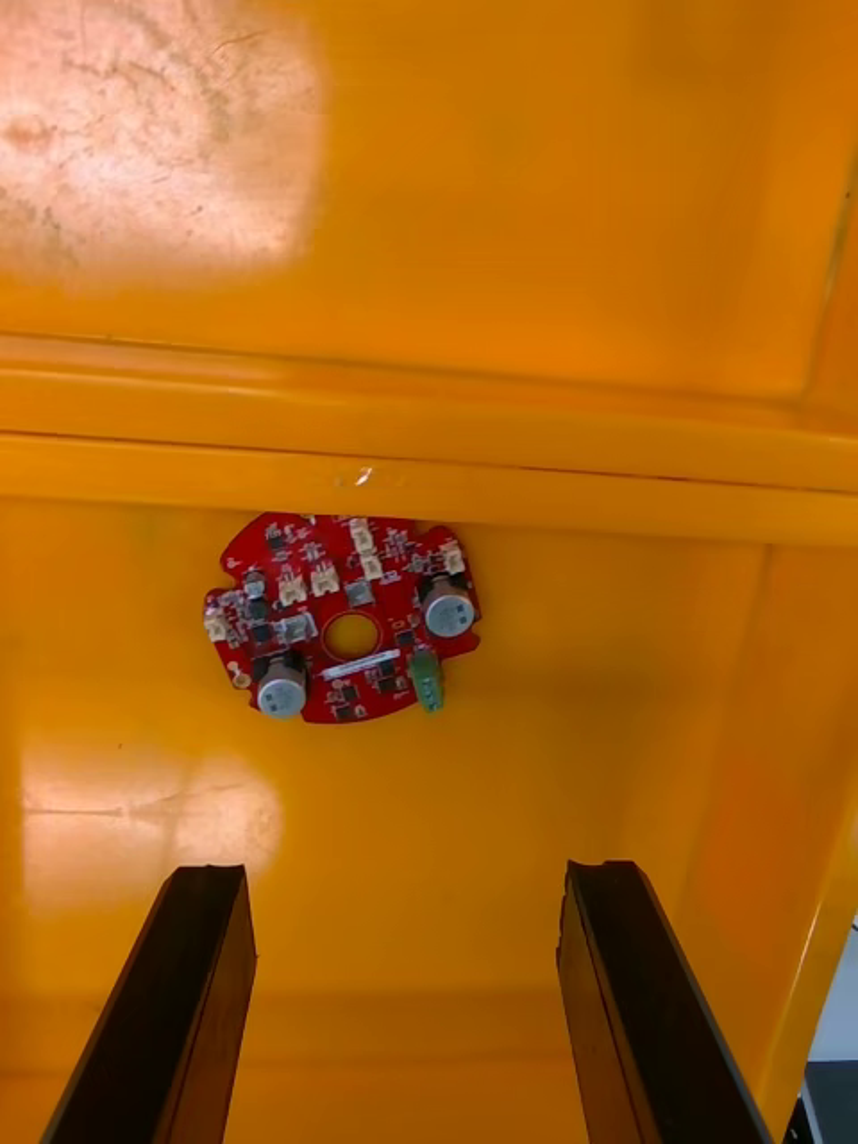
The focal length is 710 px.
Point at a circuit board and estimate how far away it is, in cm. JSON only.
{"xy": [285, 597], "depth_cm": 23.1}
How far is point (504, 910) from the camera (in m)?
0.299
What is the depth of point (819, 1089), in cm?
35.7
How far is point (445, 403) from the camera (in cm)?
17.1
